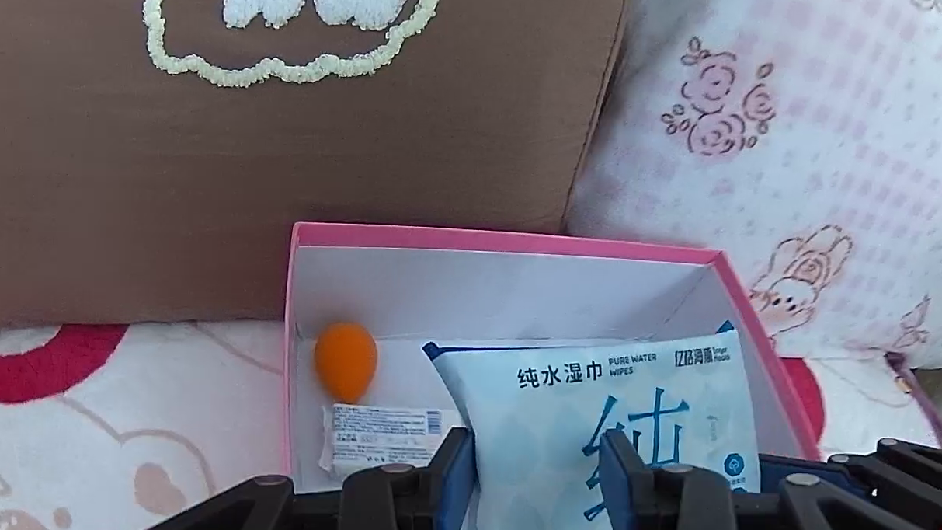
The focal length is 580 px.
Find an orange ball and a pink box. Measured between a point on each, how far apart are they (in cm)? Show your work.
Orange ball: pixel (345, 351), depth ≈ 33.7 cm
Pink box: pixel (414, 285), depth ≈ 34.8 cm
Gap in the image plane ≈ 5.7 cm
Depth gap = 34.8 - 33.7 = 1.1 cm
Straight-line distance = √(gap in the image plane² + depth gap²) = √(5.7² + 1.1²) = 5.8 cm
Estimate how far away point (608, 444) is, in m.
0.14
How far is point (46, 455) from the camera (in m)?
0.25
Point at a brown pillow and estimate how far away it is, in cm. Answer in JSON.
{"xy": [82, 183], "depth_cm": 24.0}
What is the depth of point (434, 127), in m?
0.29
